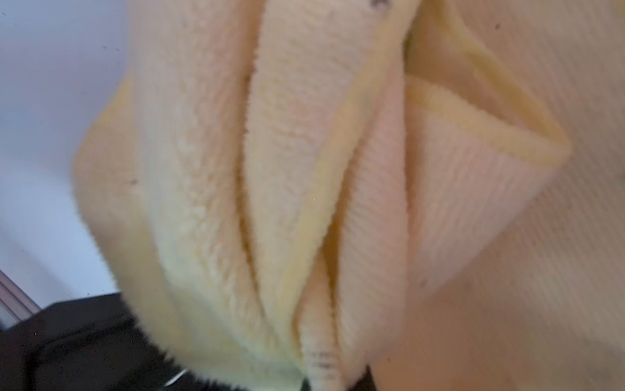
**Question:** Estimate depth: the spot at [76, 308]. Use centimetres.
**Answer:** 11.8 centimetres

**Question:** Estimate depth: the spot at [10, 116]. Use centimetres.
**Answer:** 30.3 centimetres

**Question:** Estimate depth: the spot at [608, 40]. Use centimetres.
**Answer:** 7.0 centimetres

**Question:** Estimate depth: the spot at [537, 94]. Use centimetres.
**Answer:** 7.9 centimetres

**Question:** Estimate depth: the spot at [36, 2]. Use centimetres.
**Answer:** 22.9 centimetres

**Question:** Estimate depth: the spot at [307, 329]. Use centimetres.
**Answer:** 7.5 centimetres

